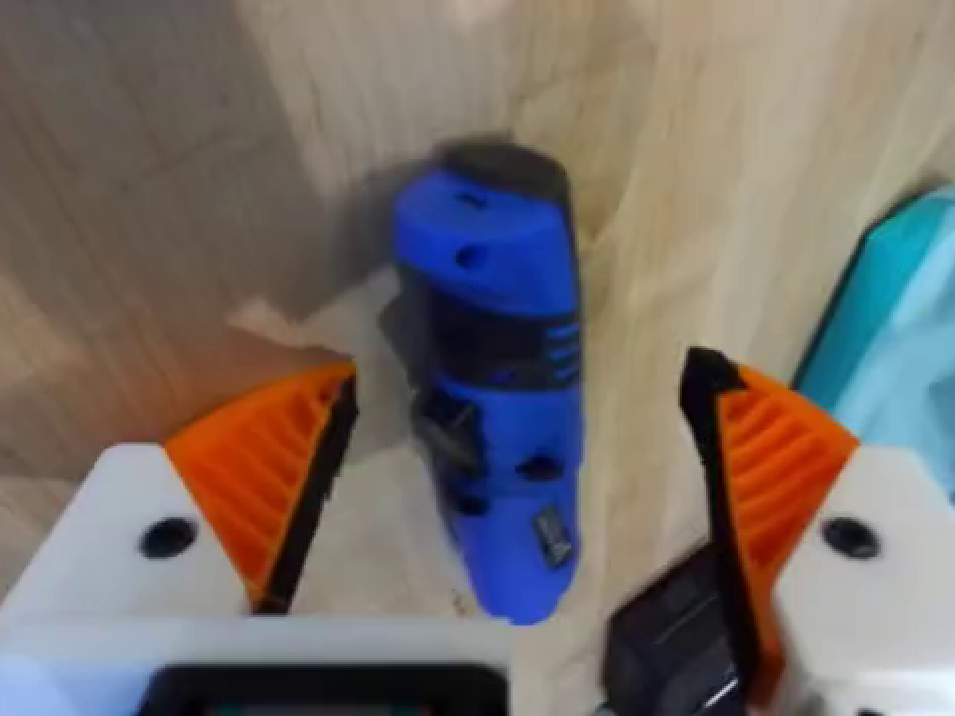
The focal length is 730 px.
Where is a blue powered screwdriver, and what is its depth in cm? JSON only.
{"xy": [486, 241], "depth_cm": 14.7}
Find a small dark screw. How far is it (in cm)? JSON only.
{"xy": [852, 537], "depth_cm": 13.9}
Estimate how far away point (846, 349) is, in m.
0.366
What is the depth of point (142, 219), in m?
0.141
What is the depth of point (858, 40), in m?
0.240
